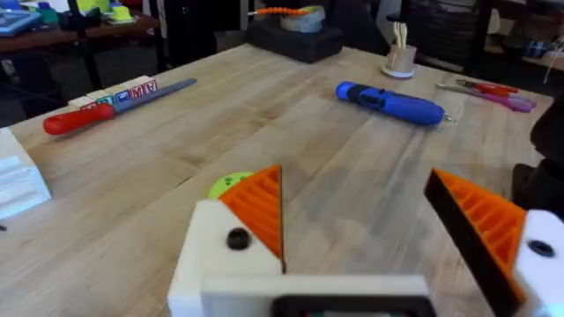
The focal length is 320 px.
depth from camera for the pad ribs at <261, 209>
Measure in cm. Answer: about 15.6 centimeters
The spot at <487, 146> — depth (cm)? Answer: about 55.4 centimeters
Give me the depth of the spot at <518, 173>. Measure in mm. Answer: about 477 millimeters
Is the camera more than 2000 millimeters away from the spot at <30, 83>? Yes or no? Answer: no
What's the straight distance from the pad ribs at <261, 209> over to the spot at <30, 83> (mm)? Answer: about 1544 millimeters
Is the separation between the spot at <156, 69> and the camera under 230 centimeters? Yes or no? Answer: no
